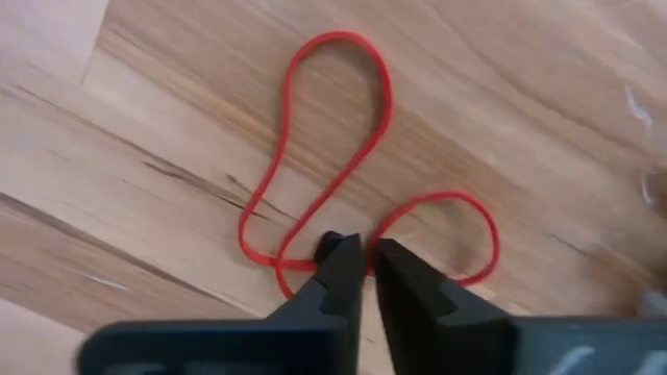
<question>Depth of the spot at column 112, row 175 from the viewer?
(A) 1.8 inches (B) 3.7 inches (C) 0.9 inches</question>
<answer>(B)</answer>
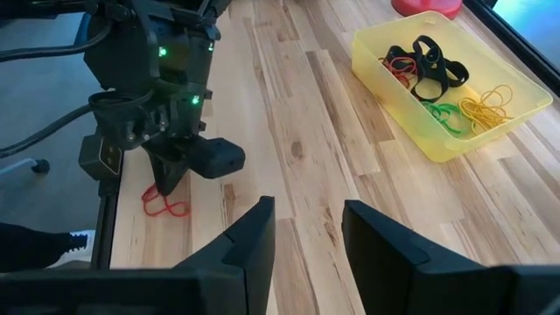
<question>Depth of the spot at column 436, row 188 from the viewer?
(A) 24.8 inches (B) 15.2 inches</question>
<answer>(B)</answer>
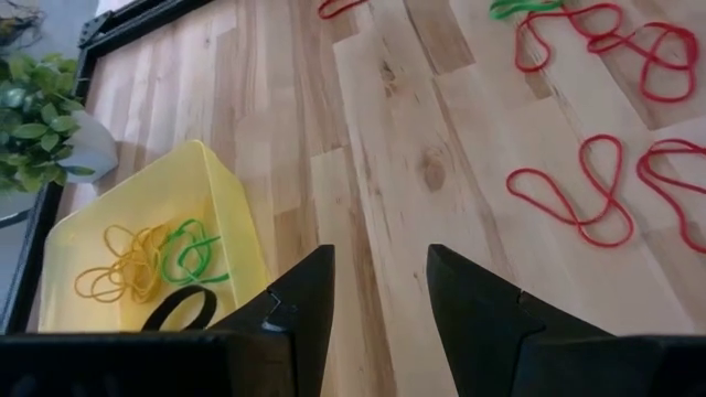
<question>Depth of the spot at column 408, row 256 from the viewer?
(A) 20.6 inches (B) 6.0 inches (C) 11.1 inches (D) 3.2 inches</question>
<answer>(C)</answer>
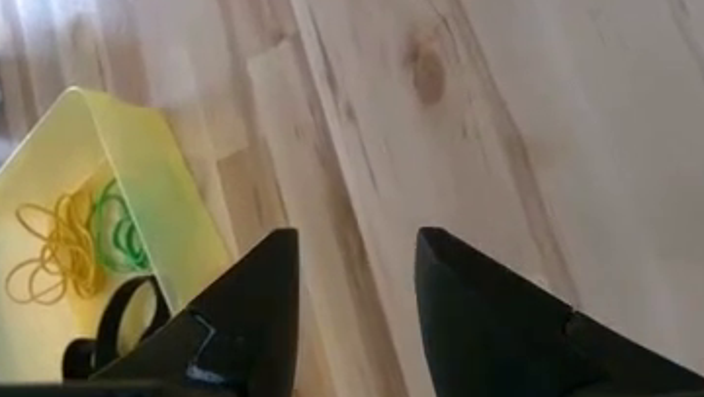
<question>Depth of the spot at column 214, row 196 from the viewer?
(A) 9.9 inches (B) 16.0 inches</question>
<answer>(B)</answer>
